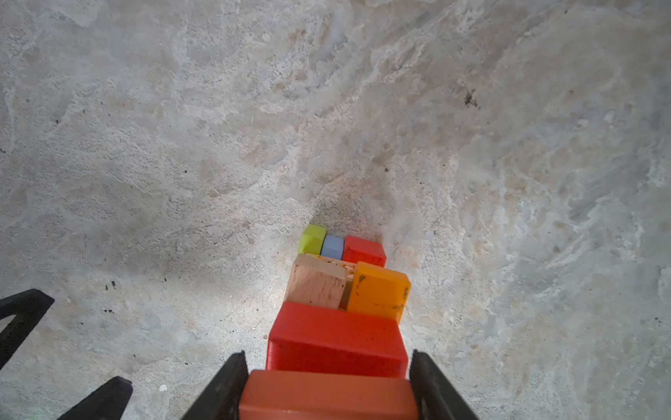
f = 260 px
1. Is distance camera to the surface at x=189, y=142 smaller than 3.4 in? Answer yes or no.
No
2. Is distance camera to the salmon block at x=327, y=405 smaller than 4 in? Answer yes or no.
Yes
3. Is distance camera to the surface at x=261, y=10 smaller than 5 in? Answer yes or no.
No
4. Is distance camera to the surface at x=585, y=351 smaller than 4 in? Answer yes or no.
No
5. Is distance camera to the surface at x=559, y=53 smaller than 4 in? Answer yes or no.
No
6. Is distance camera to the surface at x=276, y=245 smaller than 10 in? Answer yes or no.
Yes
